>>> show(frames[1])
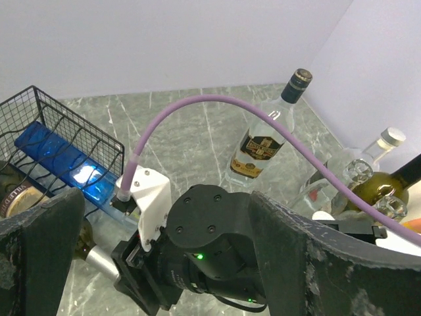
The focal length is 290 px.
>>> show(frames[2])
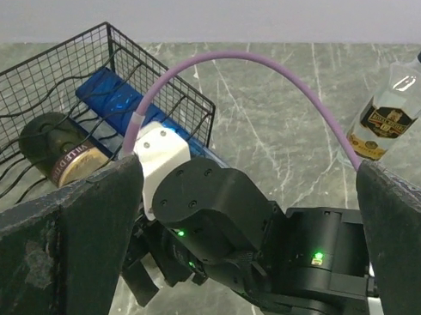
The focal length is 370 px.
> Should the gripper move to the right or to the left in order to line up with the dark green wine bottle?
left
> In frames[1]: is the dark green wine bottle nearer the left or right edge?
right
